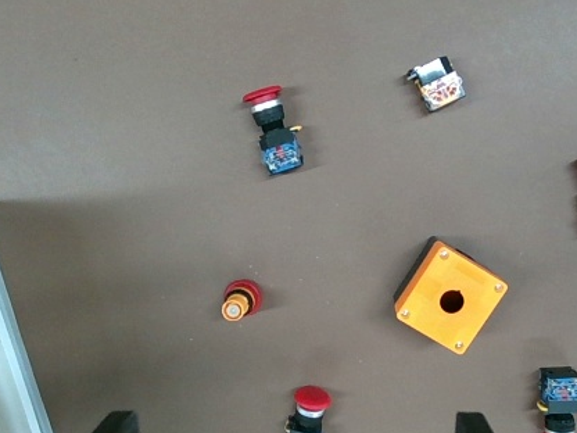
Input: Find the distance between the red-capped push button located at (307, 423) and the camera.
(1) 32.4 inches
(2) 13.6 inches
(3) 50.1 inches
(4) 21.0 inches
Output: (4) 21.0 inches
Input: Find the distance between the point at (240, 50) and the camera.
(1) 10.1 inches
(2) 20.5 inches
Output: (2) 20.5 inches
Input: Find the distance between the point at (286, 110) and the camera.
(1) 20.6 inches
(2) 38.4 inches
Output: (1) 20.6 inches
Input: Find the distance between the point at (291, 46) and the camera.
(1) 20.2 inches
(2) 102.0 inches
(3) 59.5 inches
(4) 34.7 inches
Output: (1) 20.2 inches
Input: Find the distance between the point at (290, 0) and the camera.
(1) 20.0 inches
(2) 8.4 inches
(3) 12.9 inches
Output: (1) 20.0 inches
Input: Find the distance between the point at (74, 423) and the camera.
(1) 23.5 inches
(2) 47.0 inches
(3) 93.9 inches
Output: (1) 23.5 inches
